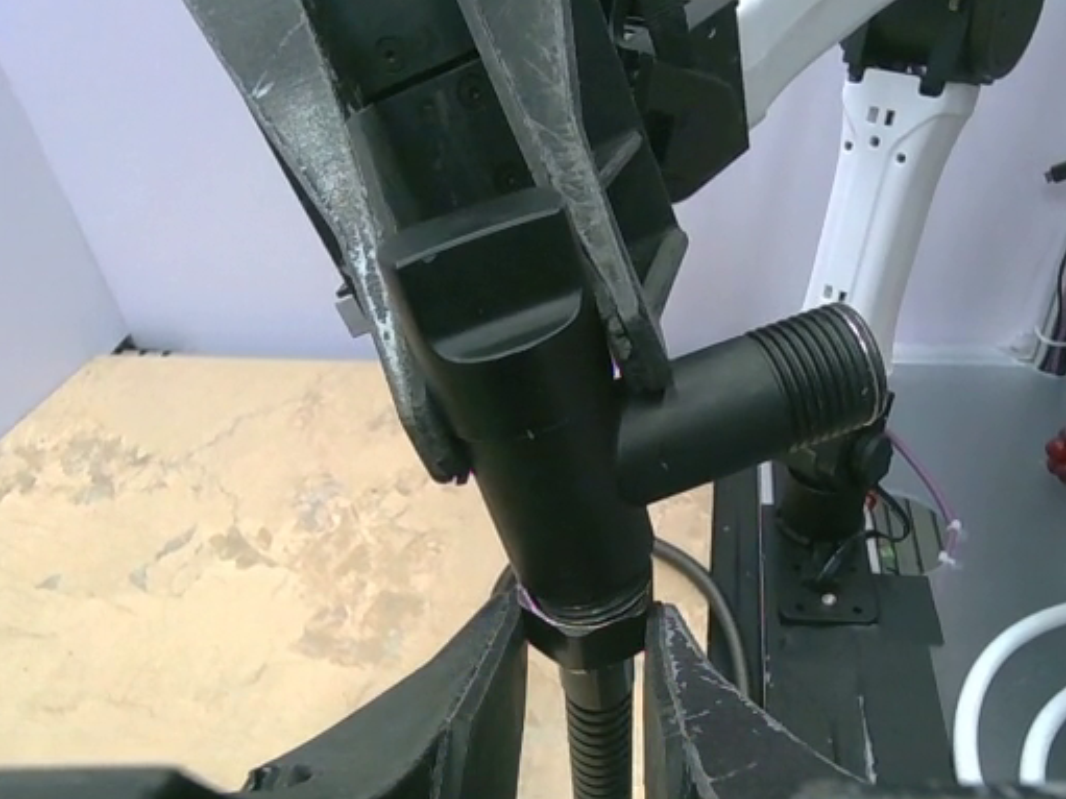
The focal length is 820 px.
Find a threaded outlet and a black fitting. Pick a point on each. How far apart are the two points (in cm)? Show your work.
Threaded outlet: at (820, 351), depth ≈ 12.0 cm
Black fitting: at (793, 382), depth ≈ 11.8 cm
Offset across the image ≈ 0.6 cm
Depth offset = 12.0 − 11.8 = 0.2 cm
Total distance = √(offset across the image² + depth offset²) = √(0.6² + 0.2²) = 0.6 cm
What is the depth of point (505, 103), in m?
0.121
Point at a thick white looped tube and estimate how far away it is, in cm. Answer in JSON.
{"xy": [1021, 633], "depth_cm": 55.1}
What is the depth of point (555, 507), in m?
0.116
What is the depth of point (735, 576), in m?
0.627
